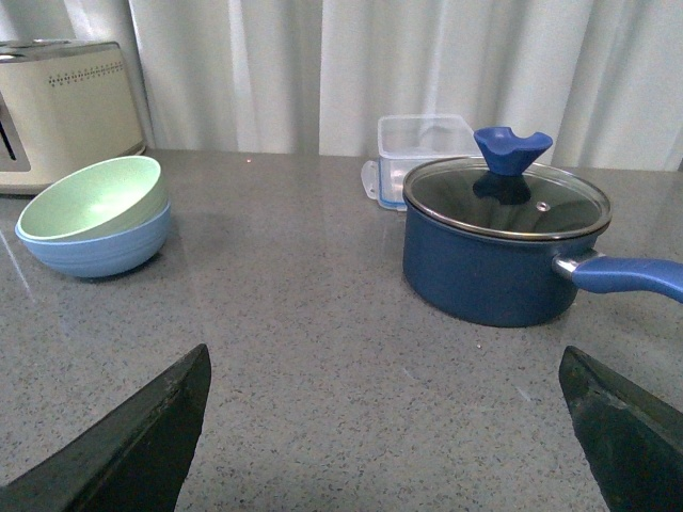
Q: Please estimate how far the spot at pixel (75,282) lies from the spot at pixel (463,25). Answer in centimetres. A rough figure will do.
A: Around 60 cm.
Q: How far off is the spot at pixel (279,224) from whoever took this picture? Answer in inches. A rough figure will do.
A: The camera is 20 in from the spot at pixel (279,224).
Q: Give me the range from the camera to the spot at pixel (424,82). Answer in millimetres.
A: 671 mm or so.
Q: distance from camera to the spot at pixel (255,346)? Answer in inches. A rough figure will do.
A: The depth is 13 in.
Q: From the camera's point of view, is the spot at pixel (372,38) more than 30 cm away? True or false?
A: True.
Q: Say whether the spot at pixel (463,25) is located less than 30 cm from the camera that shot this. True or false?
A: False.
